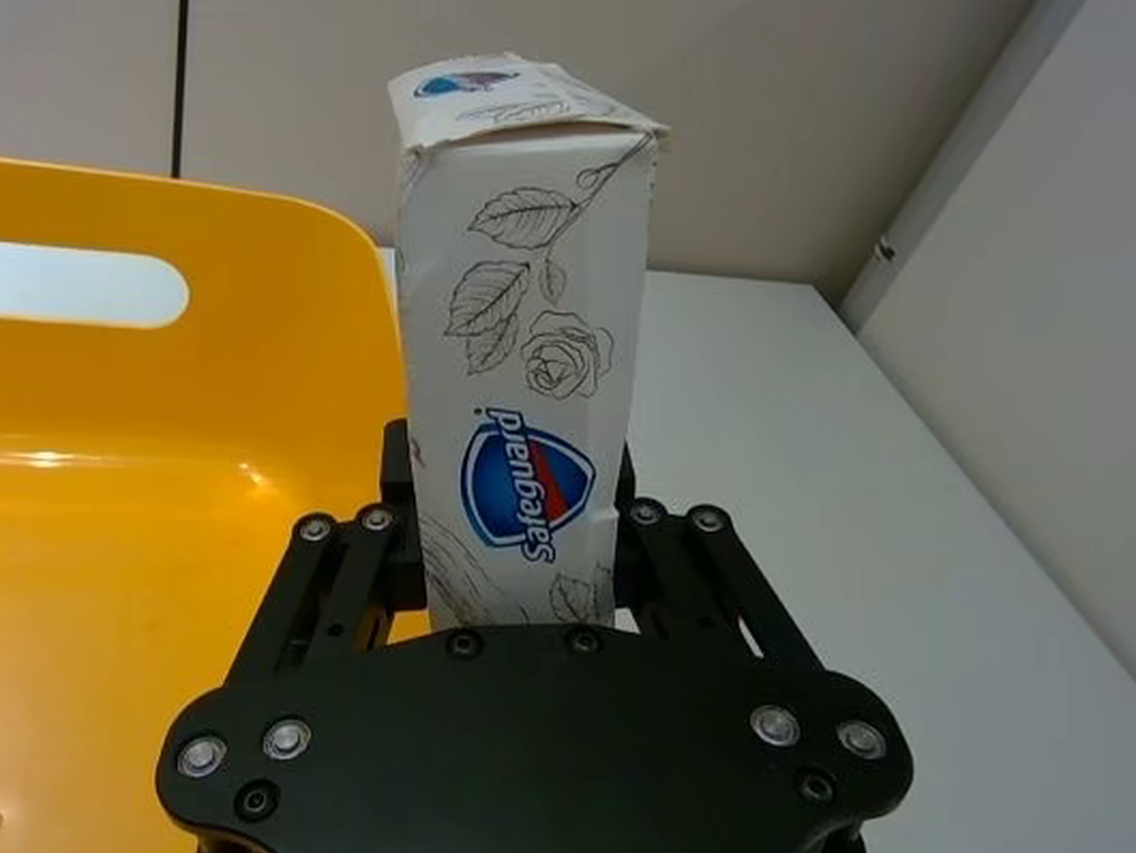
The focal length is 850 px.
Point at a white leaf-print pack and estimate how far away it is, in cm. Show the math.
Pixel: (524, 341)
Edge pixels: (405, 342), (638, 339)
Apparent size = sqrt((638 - 405)**2 + (342 - 339)**2) = 233 px
Physical size ~ 3.2 cm
Depth = focal length * physical size / apparent size = 850 * 3.2 / 233 = 11.7 cm
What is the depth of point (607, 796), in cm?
9.4
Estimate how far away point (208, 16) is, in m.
0.392
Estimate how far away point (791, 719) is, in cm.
10.2
